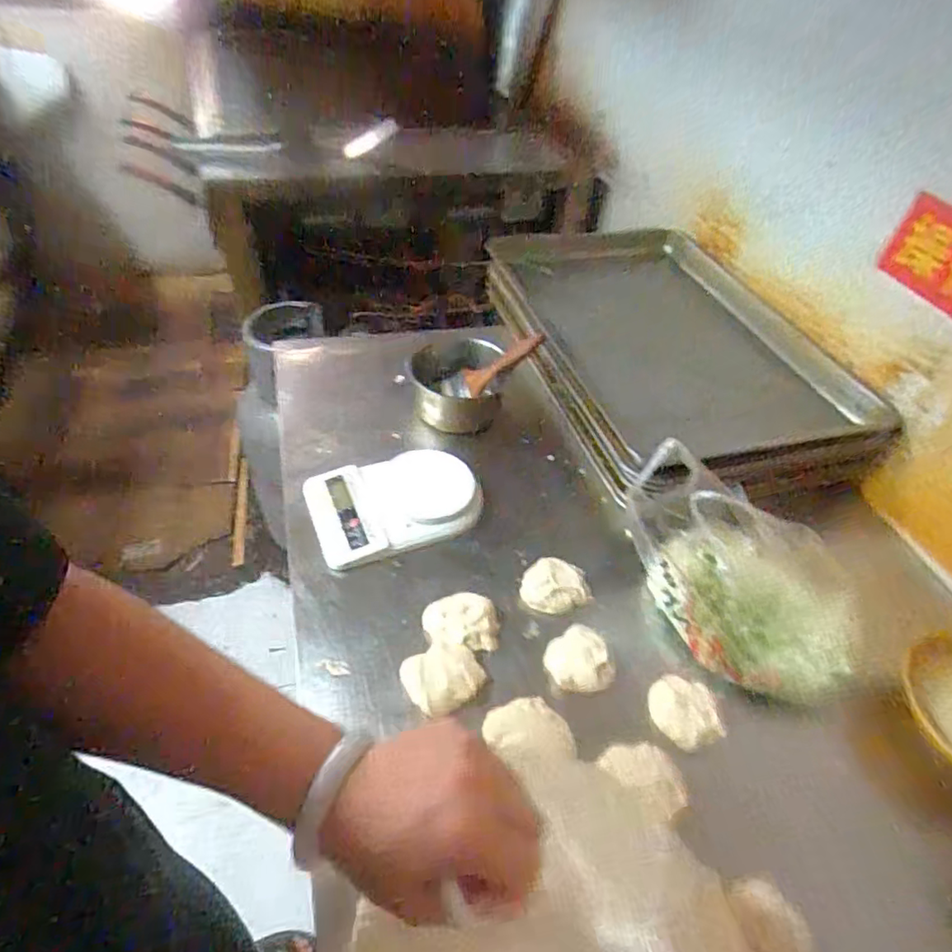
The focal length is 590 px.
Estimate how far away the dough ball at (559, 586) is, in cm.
68.5
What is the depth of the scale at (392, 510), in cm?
74.0
